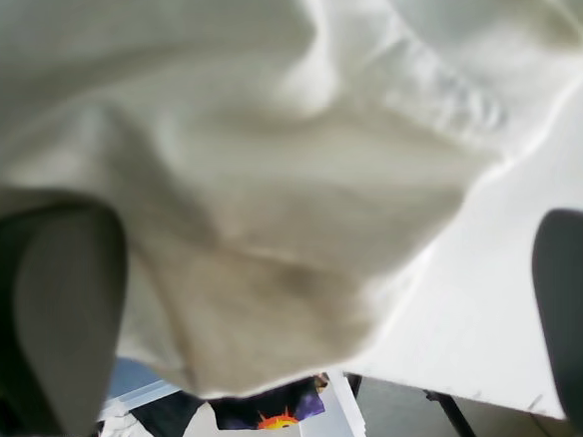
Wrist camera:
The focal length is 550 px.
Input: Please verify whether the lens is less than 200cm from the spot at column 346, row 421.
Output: yes
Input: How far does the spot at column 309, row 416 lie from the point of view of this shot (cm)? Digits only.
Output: 102.2
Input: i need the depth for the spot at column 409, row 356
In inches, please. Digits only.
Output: 7.1
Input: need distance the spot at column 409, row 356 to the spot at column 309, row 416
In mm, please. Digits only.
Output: 906
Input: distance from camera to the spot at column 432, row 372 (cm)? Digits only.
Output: 18.5
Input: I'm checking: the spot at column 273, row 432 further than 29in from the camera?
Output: yes
